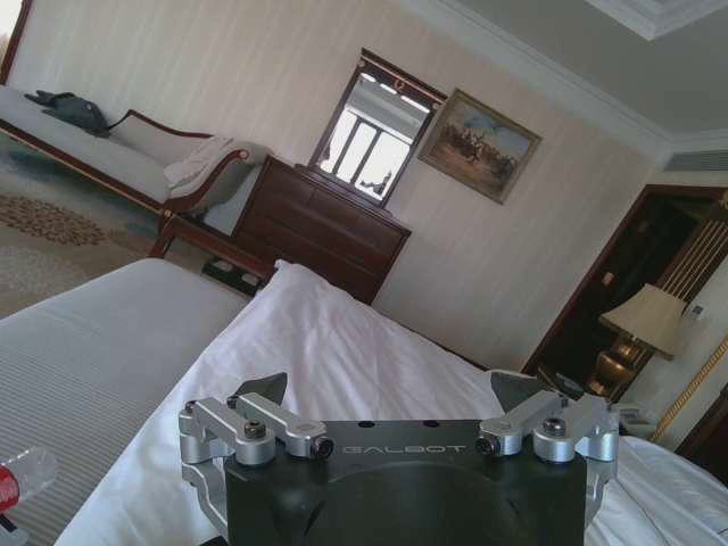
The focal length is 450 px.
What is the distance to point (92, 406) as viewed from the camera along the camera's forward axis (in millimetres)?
879

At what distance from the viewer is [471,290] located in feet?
12.683

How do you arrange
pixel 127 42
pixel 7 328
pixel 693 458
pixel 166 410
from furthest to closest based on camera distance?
pixel 127 42, pixel 693 458, pixel 7 328, pixel 166 410

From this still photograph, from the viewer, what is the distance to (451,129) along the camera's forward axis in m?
3.556

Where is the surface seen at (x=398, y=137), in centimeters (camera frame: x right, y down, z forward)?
(25.1, -112.1, 354.0)

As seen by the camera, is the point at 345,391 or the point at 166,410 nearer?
the point at 166,410

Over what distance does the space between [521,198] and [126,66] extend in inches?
128.72

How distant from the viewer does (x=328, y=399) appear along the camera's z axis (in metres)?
1.016

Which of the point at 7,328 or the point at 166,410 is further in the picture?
the point at 7,328

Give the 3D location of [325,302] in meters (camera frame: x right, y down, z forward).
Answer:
(-0.147, 0.082, 1.616)

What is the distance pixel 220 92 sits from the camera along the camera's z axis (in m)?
3.465

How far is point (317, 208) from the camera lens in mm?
3236

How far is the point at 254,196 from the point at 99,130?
127.4 centimetres

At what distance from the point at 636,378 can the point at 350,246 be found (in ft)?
6.722

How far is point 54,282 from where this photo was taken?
6.565ft

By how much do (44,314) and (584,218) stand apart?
3769 mm

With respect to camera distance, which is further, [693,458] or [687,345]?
[687,345]

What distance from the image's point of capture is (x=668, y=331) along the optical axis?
2.461m

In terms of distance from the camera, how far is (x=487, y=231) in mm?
3752

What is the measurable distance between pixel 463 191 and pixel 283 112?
5.144 feet

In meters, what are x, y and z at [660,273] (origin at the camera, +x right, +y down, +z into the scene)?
(2.170, -0.041, 3.301)

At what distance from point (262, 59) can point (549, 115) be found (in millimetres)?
2291

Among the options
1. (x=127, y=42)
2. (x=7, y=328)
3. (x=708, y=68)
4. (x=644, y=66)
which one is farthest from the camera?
(x=127, y=42)
